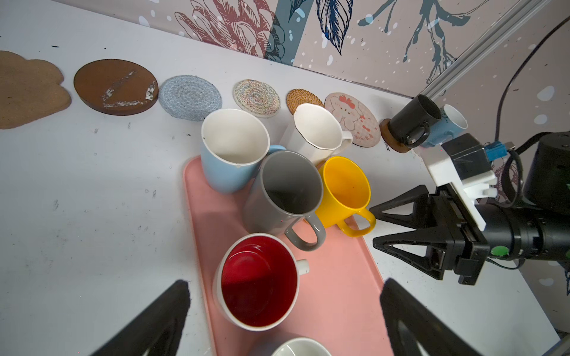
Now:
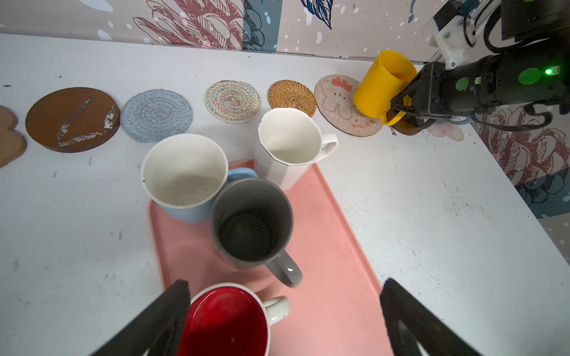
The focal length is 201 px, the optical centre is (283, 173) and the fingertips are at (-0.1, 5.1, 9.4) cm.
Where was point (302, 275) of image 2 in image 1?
[324, 238]
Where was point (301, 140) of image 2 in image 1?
[327, 131]
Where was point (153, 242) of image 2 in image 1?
[186, 203]
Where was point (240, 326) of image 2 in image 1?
[263, 283]
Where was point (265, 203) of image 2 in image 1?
[300, 175]
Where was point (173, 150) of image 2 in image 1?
[223, 121]
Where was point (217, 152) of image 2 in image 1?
[259, 128]
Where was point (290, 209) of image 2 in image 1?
[321, 182]
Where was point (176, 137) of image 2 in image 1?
[226, 110]
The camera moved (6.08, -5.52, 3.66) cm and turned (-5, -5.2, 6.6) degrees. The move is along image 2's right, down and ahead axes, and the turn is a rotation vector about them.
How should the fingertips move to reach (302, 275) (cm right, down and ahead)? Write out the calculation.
In image 1: (324, 238)
Lens distortion: small
Corrected for the turn = (324, 238) rotated by (5, 5.2, -6.6) degrees = (348, 214)
Shift in y = 214 − 275 = -61 px
Pixels from centre = 214 − 173 = 41 px
Depth = (focal length × move down − pixels from centre × move ahead) / shift = (201 × (-5.52) − 41 × 3.66) / (-61) = (-1109.52 − 150.06) / (-61) = -1259.58 / (-61) = 20.6 cm
Right of the camera ≈ 1.9 cm
Down from the camera ≈ 9.8 cm
From the fingertips = (right, down, depth) − fingertips = (1.9, 9.8, 20.6) − (-0.1, 5.1, 9.4) = (2.0, 4.7, 11.2) cm
Between the fingers? no
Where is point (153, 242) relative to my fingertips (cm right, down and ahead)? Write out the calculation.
In image 1: (186, 203)
Lens distortion: small
Corrected for the turn = (186, 203) rotated by (5, 5.2, -6.6) degrees = (211, 194)
Shift in x = 211 − 153 = 58 px
Pixels from centre = 211 − 283 = -72 px
Depth = (focal length × move right − pixels from centre × move ahead) / shift = (201 × 6.08 − (-72) × 3.66) / 58 = (1222.08 − (-263.52)) / 58 = 1485.6 / 58 = 25.6 cm
Right of the camera ≈ -16.6 cm
Down from the camera ≈ 8.2 cm
From the fingertips = (right, down, depth) − fingertips = (-16.6, 8.2, 25.6) − (-0.1, 5.1, 9.4) = (-16.5, 3.1, 16.2) cm
Between the fingers? no
